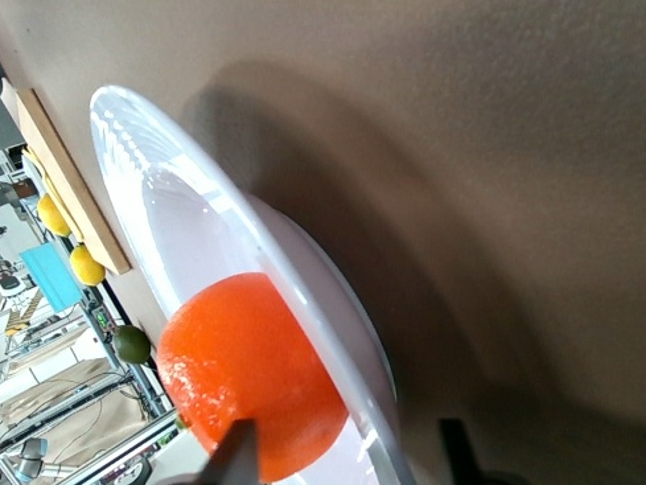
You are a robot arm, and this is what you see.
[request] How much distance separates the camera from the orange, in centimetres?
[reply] About 15.7 cm
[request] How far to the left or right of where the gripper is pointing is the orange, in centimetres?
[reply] Left: 3.3 cm
